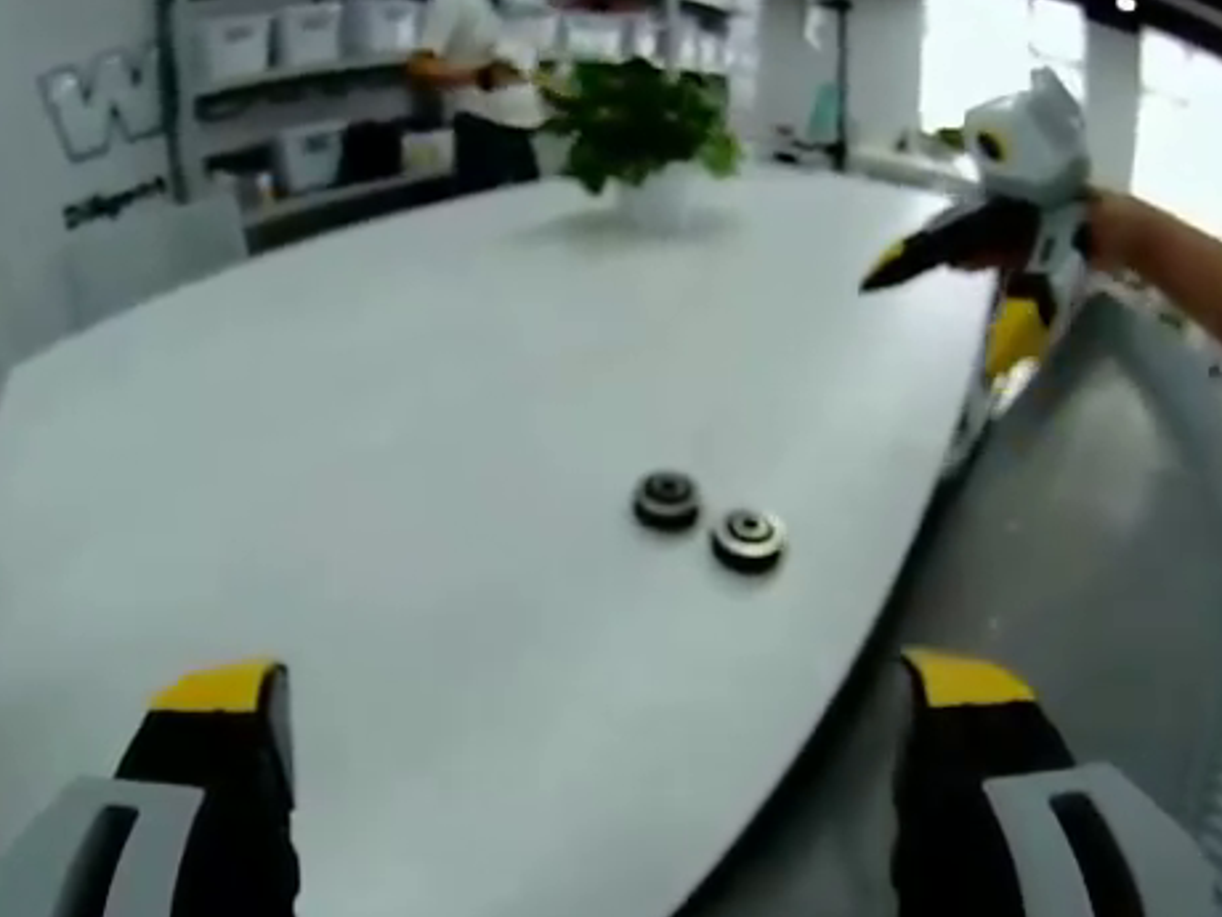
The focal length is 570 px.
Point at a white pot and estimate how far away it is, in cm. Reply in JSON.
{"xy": [657, 203], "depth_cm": 93.9}
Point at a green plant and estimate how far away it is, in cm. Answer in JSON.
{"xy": [633, 120], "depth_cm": 84.0}
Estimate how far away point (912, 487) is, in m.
0.360
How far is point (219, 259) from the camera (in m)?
1.051
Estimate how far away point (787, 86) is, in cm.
439.0
